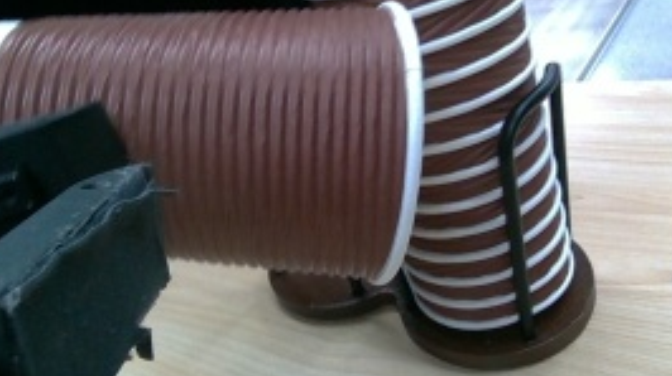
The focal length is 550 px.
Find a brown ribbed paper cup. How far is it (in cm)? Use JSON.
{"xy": [266, 107], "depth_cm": 16.3}
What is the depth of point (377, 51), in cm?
16.5
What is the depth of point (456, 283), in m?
0.252
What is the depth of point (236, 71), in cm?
16.5
